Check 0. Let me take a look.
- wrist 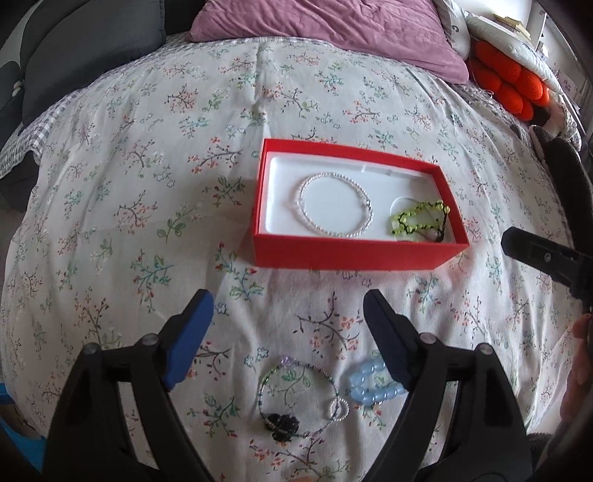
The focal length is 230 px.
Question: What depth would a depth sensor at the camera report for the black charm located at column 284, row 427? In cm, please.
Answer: 11.7 centimetres

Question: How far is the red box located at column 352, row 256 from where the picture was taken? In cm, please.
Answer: 16.1 centimetres

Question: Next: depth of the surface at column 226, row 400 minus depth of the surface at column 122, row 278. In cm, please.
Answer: -3.4 centimetres

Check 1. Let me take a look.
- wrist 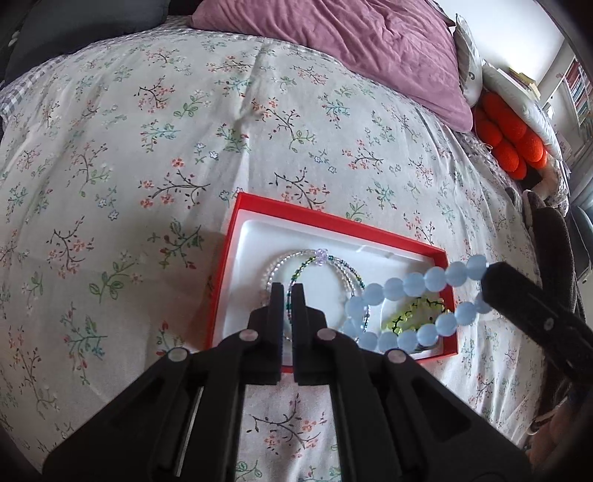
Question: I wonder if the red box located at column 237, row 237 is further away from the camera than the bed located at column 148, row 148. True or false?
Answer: False

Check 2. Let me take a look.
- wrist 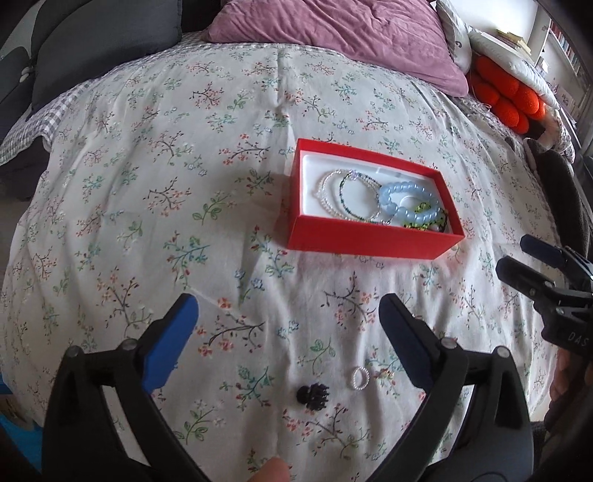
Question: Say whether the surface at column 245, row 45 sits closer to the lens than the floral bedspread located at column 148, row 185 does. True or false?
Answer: False

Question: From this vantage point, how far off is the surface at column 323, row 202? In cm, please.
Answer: 20.0 centimetres

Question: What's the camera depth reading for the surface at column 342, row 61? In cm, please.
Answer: 37.1 centimetres

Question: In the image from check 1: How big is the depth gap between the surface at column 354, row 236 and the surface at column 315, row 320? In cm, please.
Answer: 6.5 centimetres

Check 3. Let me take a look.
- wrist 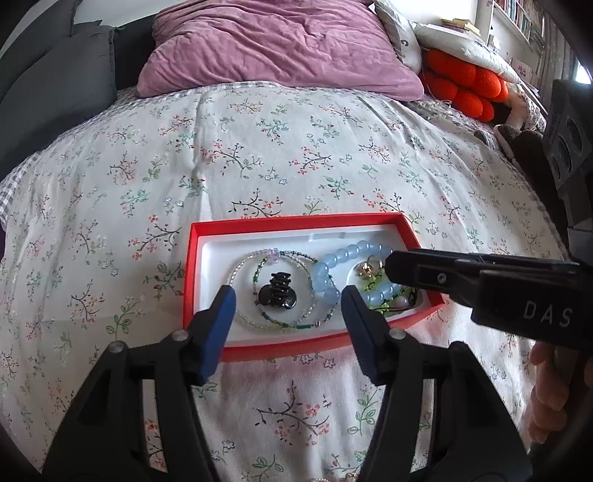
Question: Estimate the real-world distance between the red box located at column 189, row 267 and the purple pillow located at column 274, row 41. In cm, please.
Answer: 56.3 centimetres

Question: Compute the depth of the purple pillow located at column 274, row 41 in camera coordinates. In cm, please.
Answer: 41.1 centimetres

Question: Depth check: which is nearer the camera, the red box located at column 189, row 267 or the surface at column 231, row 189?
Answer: The red box located at column 189, row 267

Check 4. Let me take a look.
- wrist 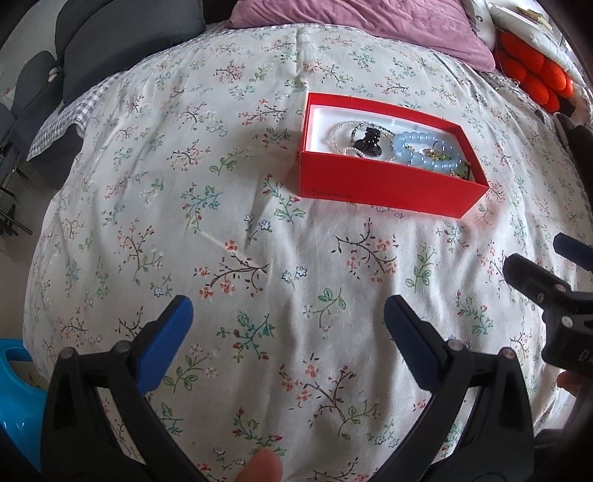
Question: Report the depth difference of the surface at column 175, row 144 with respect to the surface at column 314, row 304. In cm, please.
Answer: 8.1 centimetres

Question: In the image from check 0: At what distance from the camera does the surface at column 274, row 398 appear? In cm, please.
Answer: 13.8 centimetres

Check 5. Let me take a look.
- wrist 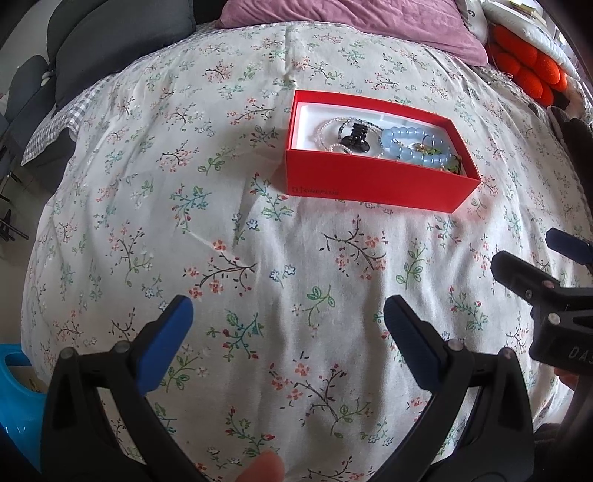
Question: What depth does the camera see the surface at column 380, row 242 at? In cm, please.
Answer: 17.9 centimetres

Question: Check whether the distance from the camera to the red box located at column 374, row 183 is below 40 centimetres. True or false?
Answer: True

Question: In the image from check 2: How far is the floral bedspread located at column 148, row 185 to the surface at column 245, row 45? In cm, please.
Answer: 41.8 centimetres

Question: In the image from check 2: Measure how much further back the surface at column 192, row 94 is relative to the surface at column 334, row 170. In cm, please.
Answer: 7.9 centimetres

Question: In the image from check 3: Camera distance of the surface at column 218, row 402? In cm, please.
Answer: 12.6 centimetres

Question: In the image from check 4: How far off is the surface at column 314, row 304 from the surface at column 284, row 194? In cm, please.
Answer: 9.9 centimetres

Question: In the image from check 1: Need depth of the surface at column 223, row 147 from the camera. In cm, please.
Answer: 19.9 centimetres

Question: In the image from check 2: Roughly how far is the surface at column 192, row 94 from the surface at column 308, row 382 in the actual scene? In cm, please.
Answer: 41.0 centimetres

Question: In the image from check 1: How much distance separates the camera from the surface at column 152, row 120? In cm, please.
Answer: 19.4 centimetres

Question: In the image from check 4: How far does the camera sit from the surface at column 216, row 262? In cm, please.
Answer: 17.8 centimetres

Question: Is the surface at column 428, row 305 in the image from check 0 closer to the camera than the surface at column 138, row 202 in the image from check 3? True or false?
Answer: True

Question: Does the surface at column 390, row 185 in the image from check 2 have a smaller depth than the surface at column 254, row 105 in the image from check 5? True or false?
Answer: True

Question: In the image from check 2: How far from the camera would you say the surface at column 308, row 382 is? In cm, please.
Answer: 15.6 centimetres

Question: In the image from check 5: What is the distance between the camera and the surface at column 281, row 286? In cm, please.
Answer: 16.9 centimetres

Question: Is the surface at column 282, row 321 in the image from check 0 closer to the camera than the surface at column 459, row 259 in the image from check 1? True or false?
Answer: True

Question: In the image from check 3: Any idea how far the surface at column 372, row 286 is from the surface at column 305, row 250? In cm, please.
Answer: 5.9 centimetres

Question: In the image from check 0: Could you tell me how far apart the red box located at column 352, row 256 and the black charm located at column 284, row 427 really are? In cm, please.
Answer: 13.6 centimetres

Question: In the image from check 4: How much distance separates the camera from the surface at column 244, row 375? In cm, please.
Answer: 13.9 centimetres

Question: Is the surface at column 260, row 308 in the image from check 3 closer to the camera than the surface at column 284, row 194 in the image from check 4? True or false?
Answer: True

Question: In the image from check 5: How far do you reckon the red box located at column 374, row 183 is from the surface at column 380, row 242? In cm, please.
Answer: 4.9 centimetres

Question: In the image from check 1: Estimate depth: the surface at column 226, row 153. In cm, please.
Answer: 19.7 centimetres

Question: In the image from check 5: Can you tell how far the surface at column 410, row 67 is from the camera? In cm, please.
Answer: 28.4 centimetres

